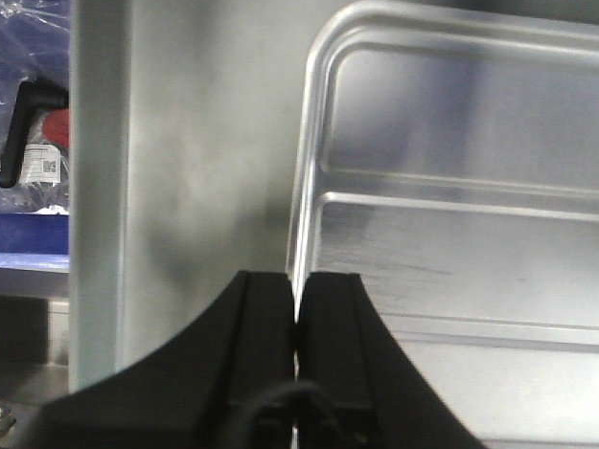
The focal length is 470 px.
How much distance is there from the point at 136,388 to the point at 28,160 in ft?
2.185

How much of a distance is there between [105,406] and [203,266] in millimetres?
95

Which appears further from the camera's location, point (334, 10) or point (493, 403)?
point (493, 403)

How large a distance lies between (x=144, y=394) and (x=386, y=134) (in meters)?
0.104

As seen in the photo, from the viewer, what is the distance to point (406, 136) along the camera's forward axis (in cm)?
14.5

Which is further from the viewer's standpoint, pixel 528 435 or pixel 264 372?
pixel 528 435

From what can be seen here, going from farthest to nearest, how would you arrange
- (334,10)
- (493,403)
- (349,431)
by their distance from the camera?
1. (493,403)
2. (334,10)
3. (349,431)

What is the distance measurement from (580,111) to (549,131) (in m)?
0.011

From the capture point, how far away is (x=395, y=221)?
0.497 ft

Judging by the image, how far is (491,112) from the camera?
0.144 m

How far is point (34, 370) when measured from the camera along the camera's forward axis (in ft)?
0.653

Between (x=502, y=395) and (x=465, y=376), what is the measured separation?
0.050 feet

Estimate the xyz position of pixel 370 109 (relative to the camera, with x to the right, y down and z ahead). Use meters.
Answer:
(0.021, -0.035, 0.142)

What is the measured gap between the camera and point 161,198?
149 mm

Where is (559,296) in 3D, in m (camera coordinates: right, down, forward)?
(0.085, 0.024, 0.161)

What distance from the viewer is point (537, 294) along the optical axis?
0.526ft

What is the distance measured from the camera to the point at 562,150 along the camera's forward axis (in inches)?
5.87

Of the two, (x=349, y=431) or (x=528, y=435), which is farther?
(x=528, y=435)

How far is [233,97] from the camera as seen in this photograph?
0.468 feet

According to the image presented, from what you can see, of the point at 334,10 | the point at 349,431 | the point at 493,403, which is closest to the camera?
the point at 349,431

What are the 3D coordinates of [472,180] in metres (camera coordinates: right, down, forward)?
(0.054, -0.014, 0.150)

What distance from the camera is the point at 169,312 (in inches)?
6.36
